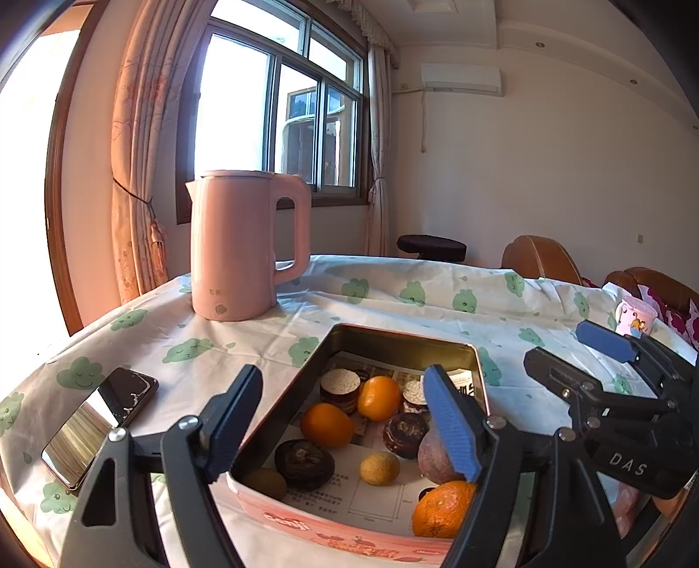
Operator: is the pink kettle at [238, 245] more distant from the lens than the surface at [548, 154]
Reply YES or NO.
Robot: NO
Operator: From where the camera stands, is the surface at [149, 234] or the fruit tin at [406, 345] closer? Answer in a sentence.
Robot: In this photo, of the surface at [149, 234] and the fruit tin at [406, 345], the one closer to the camera is the fruit tin at [406, 345].
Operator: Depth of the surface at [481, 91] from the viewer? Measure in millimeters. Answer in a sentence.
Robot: The surface at [481, 91] has a depth from the camera of 1681 millimeters.
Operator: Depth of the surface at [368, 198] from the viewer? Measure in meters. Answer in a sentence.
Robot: The surface at [368, 198] appears at a camera distance of 2.296 meters.
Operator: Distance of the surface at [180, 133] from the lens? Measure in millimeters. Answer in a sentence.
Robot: The surface at [180, 133] appears at a camera distance of 763 millimeters.
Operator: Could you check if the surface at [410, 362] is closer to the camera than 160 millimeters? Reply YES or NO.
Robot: NO
